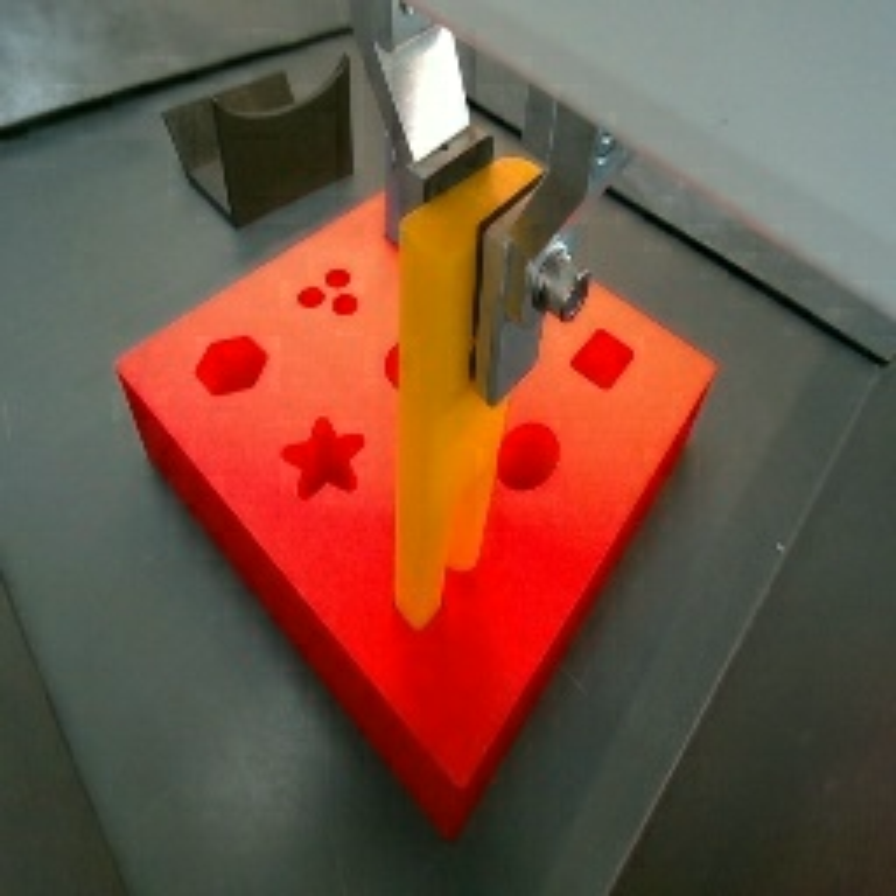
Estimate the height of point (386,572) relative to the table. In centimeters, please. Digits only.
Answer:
4.2
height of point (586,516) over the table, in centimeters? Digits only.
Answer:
3.9
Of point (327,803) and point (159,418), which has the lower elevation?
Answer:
point (327,803)
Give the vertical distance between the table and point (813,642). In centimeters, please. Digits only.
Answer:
4.0
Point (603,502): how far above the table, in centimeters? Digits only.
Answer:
3.8
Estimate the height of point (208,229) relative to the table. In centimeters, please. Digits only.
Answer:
0.0
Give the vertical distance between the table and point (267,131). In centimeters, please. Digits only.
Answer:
4.9
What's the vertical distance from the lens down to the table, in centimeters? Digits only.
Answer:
23.9
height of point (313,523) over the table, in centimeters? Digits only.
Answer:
4.2
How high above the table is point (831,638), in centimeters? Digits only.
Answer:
4.4
